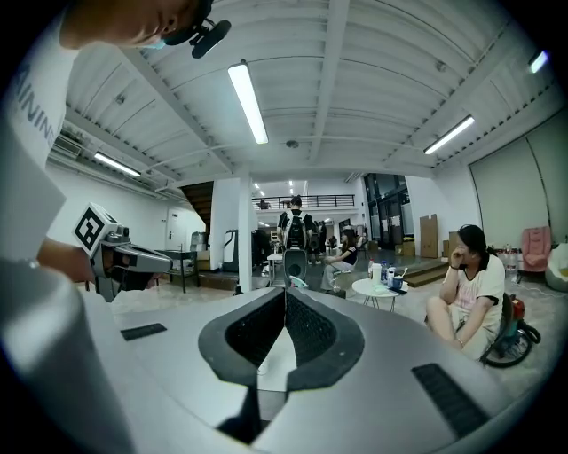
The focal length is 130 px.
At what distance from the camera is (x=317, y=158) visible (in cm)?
280.1

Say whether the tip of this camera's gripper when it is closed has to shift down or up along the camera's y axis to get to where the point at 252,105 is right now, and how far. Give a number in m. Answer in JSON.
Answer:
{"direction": "up", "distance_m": 1.352}

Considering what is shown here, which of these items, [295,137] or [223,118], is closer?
[223,118]

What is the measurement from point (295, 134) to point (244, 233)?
2.146 meters

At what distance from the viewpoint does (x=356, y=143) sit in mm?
2240

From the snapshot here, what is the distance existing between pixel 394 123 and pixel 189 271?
5.158 m

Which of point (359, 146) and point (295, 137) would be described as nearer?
point (295, 137)

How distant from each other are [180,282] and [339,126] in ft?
15.794

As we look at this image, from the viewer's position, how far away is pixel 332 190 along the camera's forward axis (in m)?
5.093

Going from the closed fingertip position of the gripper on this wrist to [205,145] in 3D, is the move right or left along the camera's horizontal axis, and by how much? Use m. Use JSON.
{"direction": "left", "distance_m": 1.375}

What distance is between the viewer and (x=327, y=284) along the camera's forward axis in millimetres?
2276

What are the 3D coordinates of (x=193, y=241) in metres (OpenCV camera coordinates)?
(-2.988, 0.596, 3.893)

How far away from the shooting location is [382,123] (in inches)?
64.02

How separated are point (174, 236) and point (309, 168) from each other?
18.282ft

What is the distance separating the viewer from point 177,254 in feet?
7.712

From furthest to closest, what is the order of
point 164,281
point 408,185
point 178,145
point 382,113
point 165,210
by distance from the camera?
point 165,210 > point 408,185 > point 164,281 > point 178,145 > point 382,113

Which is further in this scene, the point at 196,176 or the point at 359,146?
the point at 196,176

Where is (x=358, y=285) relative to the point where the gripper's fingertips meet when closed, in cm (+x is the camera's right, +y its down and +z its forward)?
(68.7, 51.6, 98.1)

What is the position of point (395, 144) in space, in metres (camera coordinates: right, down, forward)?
(2.029, -1.466, 1.851)

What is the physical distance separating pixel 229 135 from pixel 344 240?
9.315ft

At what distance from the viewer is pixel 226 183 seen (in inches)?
138.15

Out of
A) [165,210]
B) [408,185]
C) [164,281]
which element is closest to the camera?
[164,281]

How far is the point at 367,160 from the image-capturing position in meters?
2.714

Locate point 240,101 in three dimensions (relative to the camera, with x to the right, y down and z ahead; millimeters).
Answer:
(-484, -1310, 1107)

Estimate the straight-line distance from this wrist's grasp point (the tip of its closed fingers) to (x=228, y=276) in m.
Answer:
3.152

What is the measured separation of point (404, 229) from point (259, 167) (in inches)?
212.54

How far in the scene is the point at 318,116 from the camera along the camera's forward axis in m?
1.606
